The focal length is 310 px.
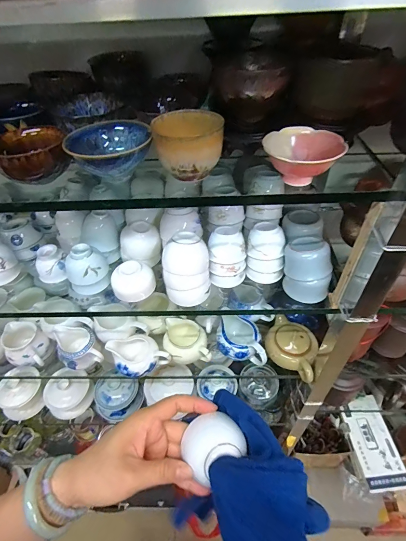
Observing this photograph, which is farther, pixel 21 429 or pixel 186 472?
pixel 21 429

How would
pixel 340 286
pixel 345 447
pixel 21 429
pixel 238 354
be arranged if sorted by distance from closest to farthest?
pixel 340 286 → pixel 238 354 → pixel 345 447 → pixel 21 429

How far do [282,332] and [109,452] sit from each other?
38.0 cm

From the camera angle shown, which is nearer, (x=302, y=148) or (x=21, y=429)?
(x=302, y=148)

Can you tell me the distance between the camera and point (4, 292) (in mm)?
624

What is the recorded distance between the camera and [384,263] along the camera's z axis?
0.307m

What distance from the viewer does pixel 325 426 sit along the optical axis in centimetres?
81.9

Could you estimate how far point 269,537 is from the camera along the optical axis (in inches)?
10.29

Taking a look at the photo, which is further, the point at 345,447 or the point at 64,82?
the point at 345,447

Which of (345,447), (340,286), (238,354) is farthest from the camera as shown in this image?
(345,447)

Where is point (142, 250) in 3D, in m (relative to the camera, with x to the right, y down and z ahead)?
(-0.090, -0.030, 0.455)

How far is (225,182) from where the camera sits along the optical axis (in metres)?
0.479

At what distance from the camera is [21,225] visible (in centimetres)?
49.2

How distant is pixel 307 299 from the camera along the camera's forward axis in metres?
0.424

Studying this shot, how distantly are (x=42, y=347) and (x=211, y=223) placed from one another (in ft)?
1.321

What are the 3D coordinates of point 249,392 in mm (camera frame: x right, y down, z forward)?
(105, 276, 689)

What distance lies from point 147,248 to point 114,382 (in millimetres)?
350

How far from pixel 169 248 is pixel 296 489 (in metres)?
0.288

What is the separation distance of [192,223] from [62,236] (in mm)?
215

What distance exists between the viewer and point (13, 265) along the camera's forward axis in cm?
46.7

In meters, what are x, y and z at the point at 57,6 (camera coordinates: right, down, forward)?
(-0.073, -0.132, 0.153)

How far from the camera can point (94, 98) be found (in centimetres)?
38.8

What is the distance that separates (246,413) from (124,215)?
0.358 m
